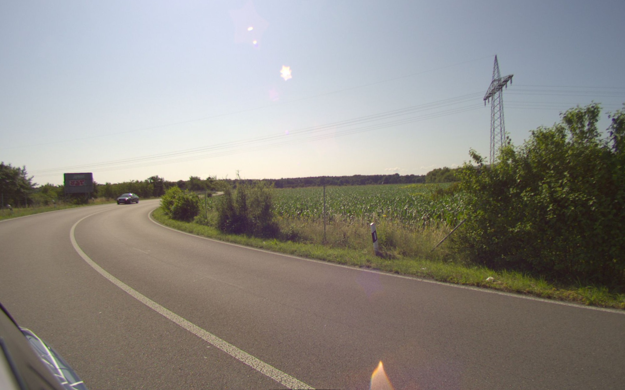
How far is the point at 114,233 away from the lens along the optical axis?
1425 cm

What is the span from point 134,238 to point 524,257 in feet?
42.0

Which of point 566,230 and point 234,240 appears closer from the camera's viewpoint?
point 566,230

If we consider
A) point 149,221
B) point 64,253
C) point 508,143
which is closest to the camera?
point 508,143

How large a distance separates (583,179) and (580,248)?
1243mm

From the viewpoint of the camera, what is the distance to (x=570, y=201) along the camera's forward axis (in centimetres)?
580

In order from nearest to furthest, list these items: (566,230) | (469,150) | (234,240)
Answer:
(566,230) < (469,150) < (234,240)

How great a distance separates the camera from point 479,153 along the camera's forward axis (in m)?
7.09

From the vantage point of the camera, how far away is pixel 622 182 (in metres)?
5.56

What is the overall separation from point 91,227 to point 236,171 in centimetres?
937

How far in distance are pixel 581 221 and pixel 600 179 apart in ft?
2.64

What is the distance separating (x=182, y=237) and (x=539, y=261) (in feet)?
39.8

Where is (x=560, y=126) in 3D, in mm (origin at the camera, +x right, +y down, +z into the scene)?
(4855, -1252, 6244)

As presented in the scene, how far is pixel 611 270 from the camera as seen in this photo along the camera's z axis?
570 cm

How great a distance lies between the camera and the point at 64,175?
44.3 m

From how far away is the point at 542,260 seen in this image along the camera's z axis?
20.2 ft

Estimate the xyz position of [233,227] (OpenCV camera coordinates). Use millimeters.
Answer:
(-3240, 1437, 14190)

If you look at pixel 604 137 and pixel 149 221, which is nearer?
pixel 604 137

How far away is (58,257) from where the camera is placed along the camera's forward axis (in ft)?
28.4

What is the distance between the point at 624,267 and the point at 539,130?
2880 millimetres

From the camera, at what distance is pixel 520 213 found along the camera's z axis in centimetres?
679

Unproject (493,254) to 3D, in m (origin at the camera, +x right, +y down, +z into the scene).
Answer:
(4.12, 1.31, 7.19)
